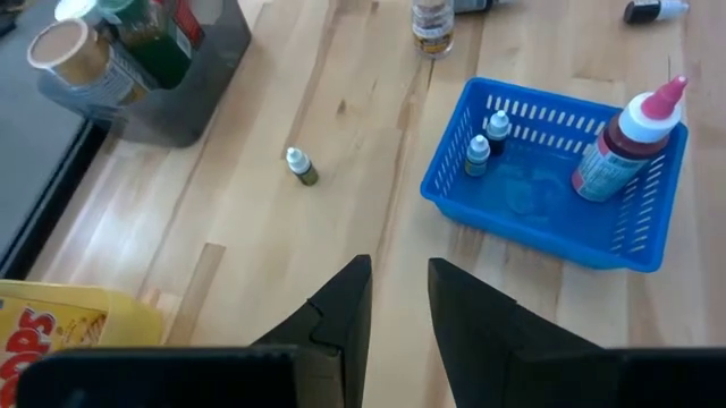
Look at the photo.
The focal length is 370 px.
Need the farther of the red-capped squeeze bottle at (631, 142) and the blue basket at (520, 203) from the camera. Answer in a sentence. The blue basket is more distant.
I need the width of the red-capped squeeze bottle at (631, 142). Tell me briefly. Maybe 0.034m.
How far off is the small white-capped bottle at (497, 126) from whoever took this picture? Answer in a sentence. The camera is 0.288m from the small white-capped bottle at (497, 126).
